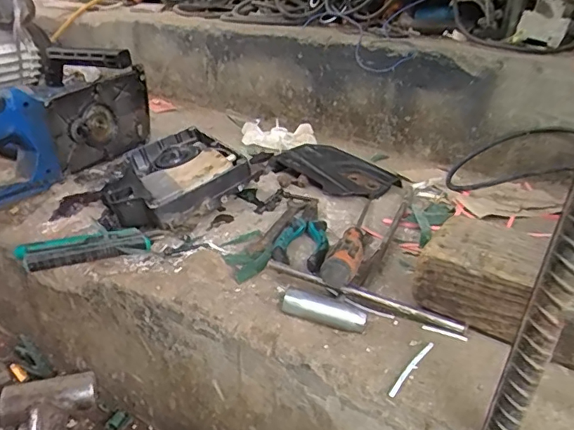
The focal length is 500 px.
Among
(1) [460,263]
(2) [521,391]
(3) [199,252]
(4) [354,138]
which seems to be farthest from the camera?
(4) [354,138]

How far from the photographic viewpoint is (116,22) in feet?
3.95

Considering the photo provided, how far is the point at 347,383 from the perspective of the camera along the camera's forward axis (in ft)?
1.23

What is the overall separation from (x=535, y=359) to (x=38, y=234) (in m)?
0.55

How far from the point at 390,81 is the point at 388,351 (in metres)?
0.57

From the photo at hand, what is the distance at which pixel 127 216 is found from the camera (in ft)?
1.91

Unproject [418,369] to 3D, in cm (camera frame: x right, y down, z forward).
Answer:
(9.9, 11.6, 37.5)

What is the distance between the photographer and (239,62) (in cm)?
103.1

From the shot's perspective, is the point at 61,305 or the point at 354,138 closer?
the point at 61,305

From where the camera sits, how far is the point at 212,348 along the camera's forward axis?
0.44 meters

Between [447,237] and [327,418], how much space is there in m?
0.18

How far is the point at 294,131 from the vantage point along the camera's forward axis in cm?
96.1

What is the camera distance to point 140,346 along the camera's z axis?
50.2 cm

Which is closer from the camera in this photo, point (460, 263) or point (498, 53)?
point (460, 263)

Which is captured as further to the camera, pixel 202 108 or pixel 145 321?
pixel 202 108

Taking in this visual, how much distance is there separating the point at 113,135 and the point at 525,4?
724 mm

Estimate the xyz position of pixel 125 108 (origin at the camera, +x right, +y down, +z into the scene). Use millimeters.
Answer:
(-269, -177, 840)

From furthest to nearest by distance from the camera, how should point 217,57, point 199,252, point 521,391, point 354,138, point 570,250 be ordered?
point 217,57
point 354,138
point 199,252
point 521,391
point 570,250

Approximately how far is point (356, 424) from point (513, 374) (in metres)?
0.14

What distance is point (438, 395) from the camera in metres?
0.35

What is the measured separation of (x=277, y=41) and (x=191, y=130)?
311 mm

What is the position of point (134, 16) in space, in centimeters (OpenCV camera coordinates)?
(-36.0, -46.9, 119.2)

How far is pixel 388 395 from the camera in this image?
35.7 centimetres
